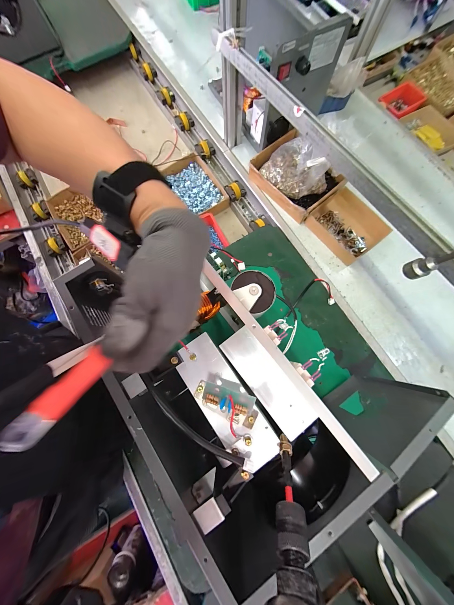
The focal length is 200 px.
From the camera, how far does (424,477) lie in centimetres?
40.6

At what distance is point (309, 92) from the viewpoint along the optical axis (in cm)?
50.0

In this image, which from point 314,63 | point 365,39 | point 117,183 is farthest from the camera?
point 365,39

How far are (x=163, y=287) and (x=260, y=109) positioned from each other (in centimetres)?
66.8

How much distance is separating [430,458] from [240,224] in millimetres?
731

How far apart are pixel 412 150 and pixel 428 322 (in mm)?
534

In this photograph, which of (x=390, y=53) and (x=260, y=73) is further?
(x=390, y=53)

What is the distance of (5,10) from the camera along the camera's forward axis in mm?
632

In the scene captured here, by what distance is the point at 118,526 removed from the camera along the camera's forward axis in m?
0.833

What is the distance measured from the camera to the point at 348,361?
477 mm

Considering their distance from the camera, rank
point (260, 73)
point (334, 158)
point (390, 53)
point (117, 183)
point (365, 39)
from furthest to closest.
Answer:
point (390, 53) → point (365, 39) → point (260, 73) → point (334, 158) → point (117, 183)

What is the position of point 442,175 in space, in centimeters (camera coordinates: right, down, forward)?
(63.3, -37.4, 59.3)

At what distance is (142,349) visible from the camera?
0.498ft

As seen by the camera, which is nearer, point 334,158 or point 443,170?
point 334,158

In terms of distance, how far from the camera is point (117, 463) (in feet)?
1.306

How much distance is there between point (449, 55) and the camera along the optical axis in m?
0.779

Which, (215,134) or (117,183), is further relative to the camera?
(215,134)

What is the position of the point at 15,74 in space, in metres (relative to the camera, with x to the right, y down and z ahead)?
(-0.177, -0.192, 0.169)

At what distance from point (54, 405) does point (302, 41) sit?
0.699 meters

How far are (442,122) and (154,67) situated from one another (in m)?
1.053

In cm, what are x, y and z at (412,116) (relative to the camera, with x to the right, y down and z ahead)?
(67.0, -67.4, 73.0)

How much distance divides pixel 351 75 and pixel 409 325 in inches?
28.15

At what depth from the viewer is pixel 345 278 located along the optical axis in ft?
1.747
